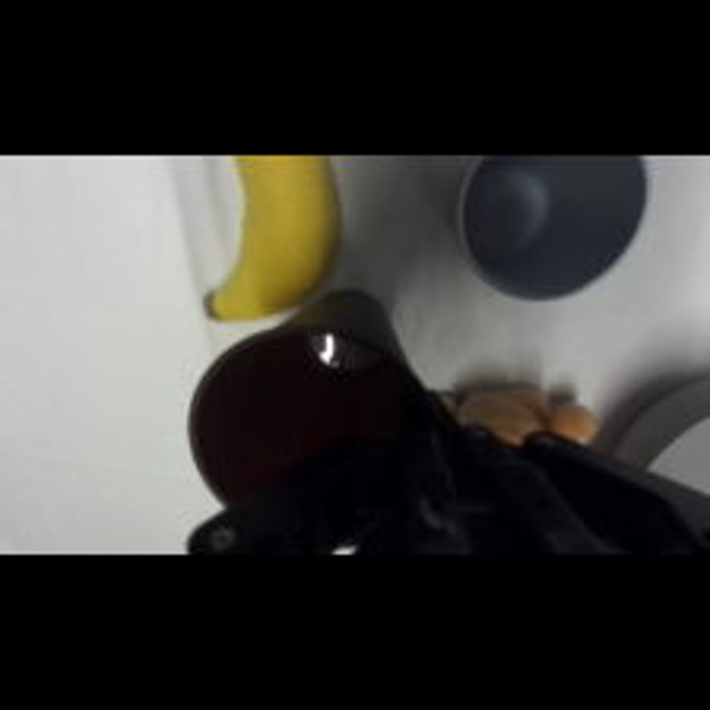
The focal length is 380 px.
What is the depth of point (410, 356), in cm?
27.0
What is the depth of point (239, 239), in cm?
25.4
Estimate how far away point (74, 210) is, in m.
0.26
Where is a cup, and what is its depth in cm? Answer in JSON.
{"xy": [537, 226], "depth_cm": 22.8}
